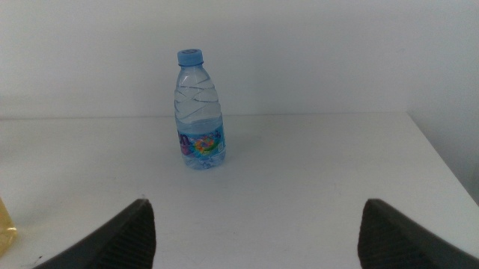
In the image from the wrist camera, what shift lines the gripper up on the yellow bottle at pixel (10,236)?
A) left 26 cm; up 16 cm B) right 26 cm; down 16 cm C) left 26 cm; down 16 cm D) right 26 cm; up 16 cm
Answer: C
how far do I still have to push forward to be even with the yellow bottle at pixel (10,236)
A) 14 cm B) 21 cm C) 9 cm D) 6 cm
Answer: B
